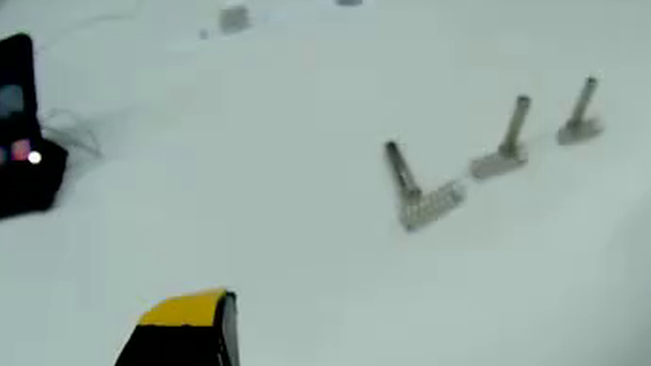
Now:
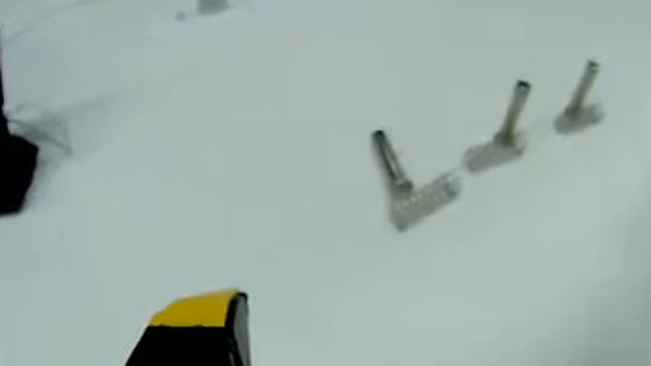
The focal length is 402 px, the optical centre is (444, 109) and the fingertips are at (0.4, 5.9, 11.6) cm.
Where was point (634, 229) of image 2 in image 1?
[632, 233]
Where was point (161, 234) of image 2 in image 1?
[179, 237]
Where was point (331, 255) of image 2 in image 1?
[343, 256]
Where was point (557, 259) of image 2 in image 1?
[556, 260]
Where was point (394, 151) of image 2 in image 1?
[404, 160]
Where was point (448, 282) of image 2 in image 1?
[452, 280]
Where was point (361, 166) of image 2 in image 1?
[372, 175]
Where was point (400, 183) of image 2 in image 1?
[411, 190]
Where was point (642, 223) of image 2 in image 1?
[639, 228]
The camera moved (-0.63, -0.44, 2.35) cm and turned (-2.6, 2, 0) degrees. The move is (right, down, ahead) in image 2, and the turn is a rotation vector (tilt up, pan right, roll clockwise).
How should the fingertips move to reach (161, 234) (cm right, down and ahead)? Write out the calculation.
In image 1: (179, 237)
Lens distortion: too large to triangulate
Depth by eye ~ 20.5 cm
Right of the camera ~ -18.4 cm
Down from the camera ~ 8.2 cm
Offset = (right, down, depth) - fingertips = (-18.4, 8.2, 20.5) - (0.4, 5.9, 11.6) = (-18.8, 2.3, 8.9) cm
Would closing now pinch that exact spot? no
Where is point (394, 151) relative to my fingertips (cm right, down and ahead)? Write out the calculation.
In image 1: (404, 160)
Lens distortion: small
Without the rotation = (404, 160) rotated by (2.6, -2, 0) degrees = (390, 142)
Shift in y = 142 - 151 = -9 px, too small to triangulate
Depth by eye ~ 30.1 cm
Right of the camera = (x - centre x) * depth / focal length = (394 - 444) * 30.1 / 402 = -3.7 cm
Down from the camera = (y - centre y) * depth / focal length = (151 - 109) * 30.1 / 402 = 3.1 cm
Offset = (right, down, depth) - fingertips = (-3.7, 3.1, 30.1) - (0.4, 5.9, 11.6) = (-4.1, -2.8, 18.5) cm
Would closing now pinch that exact spot? no
